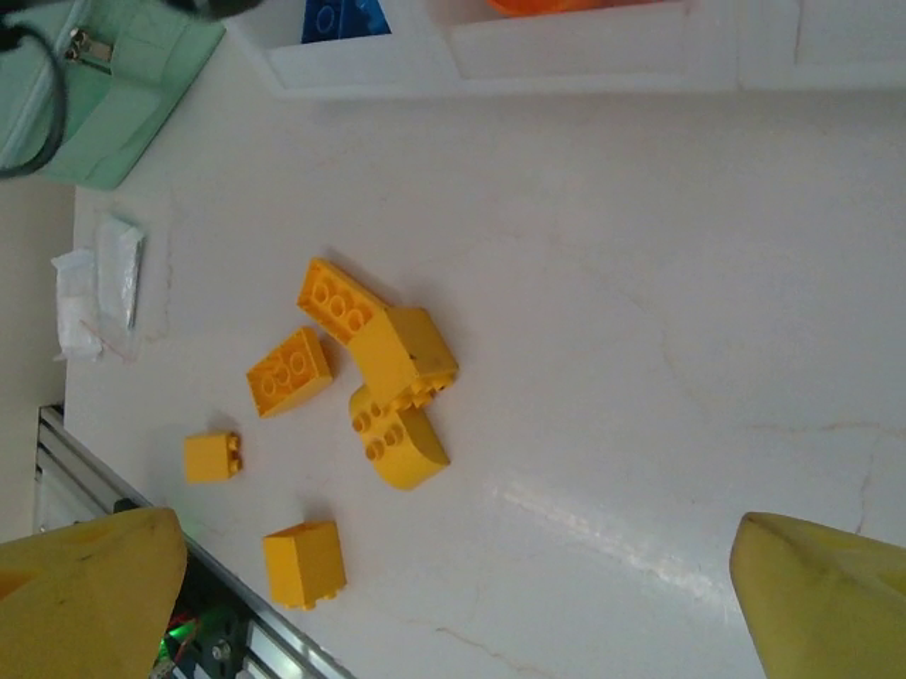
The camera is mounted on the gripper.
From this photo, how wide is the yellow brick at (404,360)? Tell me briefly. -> My estimate is 4.3 centimetres.
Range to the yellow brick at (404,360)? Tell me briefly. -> The yellow brick at (404,360) sits about 25.7 centimetres away.
